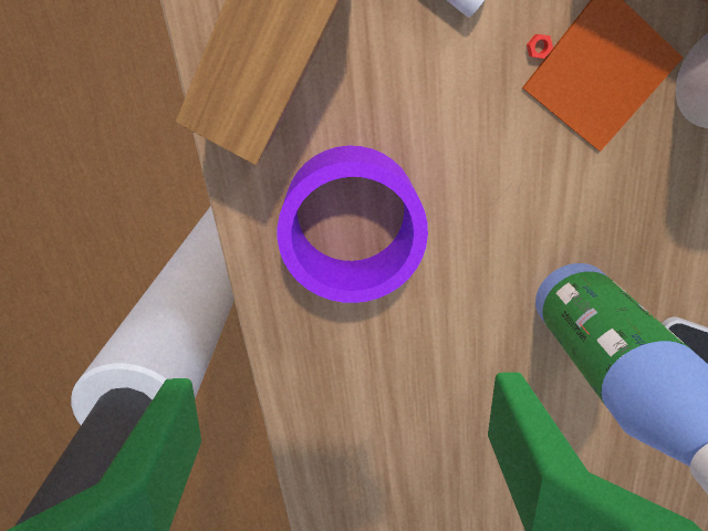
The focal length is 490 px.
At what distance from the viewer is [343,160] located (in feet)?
0.948

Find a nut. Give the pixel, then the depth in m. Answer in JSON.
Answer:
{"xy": [545, 48], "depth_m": 0.304}

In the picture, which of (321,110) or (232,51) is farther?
(321,110)

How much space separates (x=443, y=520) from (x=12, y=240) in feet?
4.433

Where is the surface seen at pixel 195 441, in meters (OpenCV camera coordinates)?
(-0.032, 0.036, 0.099)

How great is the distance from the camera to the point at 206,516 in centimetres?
179.0

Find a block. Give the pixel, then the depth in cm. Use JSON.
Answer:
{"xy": [253, 71], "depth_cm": 24.2}

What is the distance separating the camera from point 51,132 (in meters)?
1.210

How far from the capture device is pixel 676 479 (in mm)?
471

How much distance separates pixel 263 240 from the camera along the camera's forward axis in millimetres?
355

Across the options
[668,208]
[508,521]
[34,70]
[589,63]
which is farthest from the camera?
[34,70]

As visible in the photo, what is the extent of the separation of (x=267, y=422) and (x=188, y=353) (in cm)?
9.0

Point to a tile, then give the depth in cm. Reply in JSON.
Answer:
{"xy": [602, 70], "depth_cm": 31.1}

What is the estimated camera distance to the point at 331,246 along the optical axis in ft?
1.177

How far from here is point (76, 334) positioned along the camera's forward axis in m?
1.453

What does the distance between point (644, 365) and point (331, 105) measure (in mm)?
239

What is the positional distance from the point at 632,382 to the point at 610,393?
18 millimetres

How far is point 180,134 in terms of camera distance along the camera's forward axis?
4.007 feet

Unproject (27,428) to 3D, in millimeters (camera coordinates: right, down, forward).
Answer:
(-1063, 531, 1595)

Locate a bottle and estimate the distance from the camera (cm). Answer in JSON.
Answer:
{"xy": [631, 363], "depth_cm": 27.1}

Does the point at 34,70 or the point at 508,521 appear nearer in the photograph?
the point at 508,521
